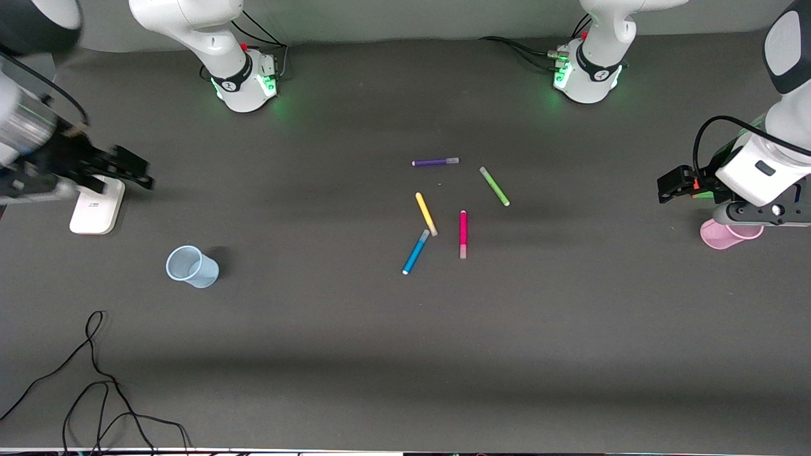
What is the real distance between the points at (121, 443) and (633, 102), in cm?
160.6
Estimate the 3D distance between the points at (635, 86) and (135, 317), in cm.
154.1
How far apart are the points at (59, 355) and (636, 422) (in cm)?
139.7
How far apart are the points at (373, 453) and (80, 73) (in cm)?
148.4
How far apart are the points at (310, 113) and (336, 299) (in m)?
0.58
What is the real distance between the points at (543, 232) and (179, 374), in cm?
98.1
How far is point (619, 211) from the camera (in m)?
1.10
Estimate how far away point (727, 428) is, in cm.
91.0
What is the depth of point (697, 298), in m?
1.01
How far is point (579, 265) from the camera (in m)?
1.06
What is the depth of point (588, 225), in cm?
109.1
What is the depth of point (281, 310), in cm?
105.1
